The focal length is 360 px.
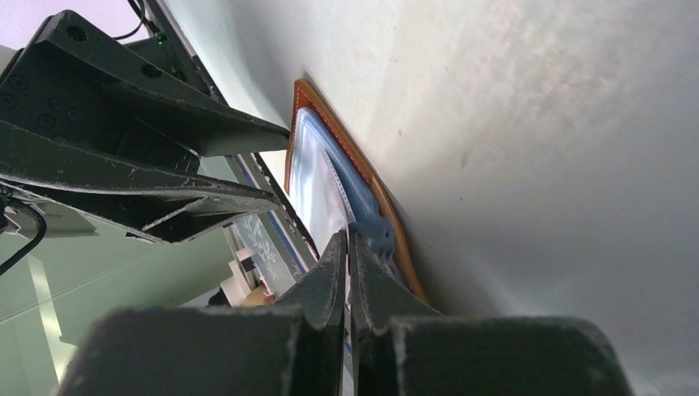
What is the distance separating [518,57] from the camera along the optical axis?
0.068 metres

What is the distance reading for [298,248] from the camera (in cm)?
31.6

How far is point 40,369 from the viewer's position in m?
1.660

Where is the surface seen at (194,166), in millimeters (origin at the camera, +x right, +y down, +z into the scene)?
(-103, -21, 232)

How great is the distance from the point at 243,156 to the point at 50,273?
1659 millimetres

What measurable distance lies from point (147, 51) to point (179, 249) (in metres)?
1.582

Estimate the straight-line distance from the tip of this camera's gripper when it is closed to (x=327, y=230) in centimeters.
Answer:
3.5

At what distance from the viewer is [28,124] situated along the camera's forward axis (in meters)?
0.158

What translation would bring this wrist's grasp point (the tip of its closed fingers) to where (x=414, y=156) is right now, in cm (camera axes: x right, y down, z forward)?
(2.1, -3.0, -3.8)

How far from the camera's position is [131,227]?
190mm

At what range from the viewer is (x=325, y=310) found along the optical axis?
7.2cm

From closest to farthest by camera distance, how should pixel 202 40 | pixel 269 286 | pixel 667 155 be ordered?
pixel 667 155 → pixel 202 40 → pixel 269 286

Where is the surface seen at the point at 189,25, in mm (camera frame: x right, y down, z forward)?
(-149, -159, 323)

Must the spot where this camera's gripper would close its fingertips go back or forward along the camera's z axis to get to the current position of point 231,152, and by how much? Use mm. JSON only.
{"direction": "forward", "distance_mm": 71}

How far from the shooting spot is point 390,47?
99 mm

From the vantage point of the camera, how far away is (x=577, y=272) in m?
0.077

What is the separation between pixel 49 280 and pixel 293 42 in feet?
6.165

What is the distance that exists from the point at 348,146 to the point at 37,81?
0.148 metres

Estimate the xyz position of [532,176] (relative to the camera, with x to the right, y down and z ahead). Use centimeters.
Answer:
(3.9, -0.5, 7.7)

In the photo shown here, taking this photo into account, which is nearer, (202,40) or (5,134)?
(5,134)

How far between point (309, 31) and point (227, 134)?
9.0cm

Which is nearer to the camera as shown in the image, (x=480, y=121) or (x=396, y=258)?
(x=480, y=121)

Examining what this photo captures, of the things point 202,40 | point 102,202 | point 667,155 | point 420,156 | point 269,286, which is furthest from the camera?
point 269,286

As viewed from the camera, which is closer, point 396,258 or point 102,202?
point 396,258

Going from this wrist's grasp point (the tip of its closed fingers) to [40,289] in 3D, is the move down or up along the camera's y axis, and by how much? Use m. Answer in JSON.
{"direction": "down", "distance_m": 0.365}

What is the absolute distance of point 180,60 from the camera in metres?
0.388
